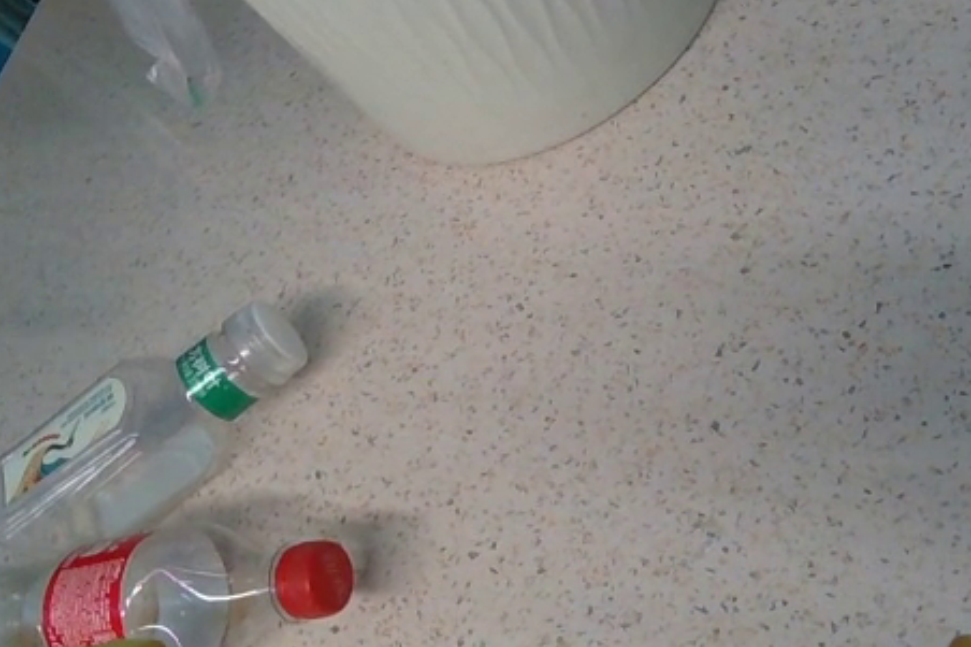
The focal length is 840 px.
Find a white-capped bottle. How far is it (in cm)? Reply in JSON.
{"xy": [132, 448], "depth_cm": 38.6}
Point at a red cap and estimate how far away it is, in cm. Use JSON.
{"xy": [312, 574], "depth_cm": 32.2}
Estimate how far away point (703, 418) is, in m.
0.323
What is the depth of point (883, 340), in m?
0.305
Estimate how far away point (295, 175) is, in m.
0.501
